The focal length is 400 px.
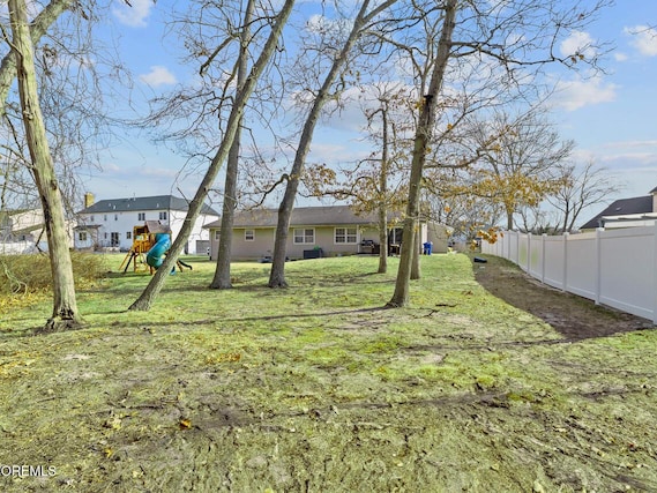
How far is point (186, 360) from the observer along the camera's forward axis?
4.19m

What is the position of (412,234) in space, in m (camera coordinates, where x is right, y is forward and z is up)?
(1.54, 7.46, 0.21)

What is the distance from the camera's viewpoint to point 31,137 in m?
5.13

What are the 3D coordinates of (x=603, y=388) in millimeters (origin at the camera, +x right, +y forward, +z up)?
(2312, 3495, -1198)

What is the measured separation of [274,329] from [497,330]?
3.16 m

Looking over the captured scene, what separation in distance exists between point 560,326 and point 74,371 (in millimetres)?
6332

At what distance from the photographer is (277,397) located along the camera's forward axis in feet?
10.5

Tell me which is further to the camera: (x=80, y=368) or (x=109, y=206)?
(x=109, y=206)

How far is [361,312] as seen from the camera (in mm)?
7236

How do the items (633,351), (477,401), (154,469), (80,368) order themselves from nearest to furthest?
(154,469), (477,401), (80,368), (633,351)

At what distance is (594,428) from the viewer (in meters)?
2.76

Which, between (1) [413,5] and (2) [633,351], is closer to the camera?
(2) [633,351]

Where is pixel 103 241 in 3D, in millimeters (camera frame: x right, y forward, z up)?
(-24601, 43055, 501)

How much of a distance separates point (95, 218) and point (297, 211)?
31587 mm

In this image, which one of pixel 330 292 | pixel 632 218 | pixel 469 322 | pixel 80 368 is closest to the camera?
pixel 80 368

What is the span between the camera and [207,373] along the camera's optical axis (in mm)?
3787

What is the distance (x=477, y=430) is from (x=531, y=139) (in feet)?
96.4

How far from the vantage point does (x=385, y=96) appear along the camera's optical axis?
41.2 ft

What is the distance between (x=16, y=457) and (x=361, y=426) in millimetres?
2118

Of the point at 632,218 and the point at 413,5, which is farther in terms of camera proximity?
the point at 632,218

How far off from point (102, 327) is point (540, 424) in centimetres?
545

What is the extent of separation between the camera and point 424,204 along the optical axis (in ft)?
31.9

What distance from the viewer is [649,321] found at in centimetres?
613
